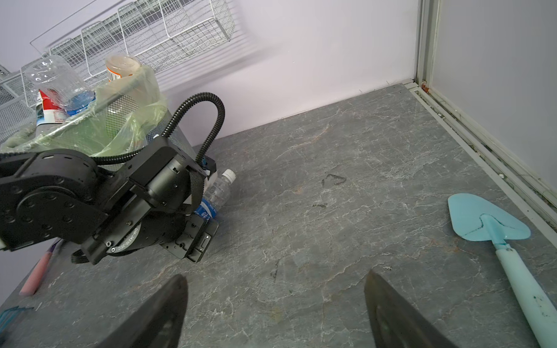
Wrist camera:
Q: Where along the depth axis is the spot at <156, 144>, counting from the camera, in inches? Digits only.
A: 9.2
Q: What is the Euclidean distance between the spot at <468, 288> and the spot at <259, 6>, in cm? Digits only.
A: 65.0
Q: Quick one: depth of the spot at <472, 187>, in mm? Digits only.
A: 331
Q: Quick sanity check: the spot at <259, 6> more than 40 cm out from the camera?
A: Yes.
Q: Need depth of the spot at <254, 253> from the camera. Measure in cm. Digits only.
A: 38.3
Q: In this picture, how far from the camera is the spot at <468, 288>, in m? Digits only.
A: 0.256
